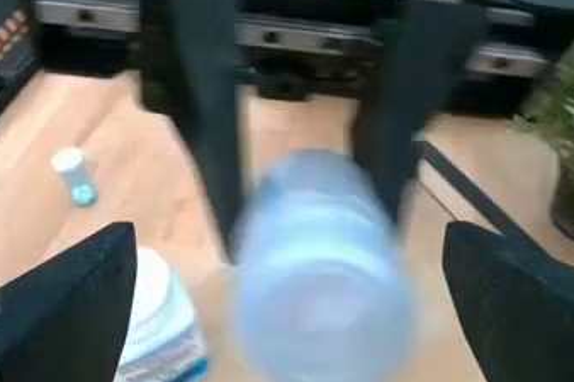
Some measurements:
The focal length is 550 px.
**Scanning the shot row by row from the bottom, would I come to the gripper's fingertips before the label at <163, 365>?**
no

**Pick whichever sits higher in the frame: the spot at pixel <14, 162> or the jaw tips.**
the spot at pixel <14, 162>

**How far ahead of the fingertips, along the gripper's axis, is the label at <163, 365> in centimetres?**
9.9

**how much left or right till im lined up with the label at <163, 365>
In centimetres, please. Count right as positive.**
-4.3

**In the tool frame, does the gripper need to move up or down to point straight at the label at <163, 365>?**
down

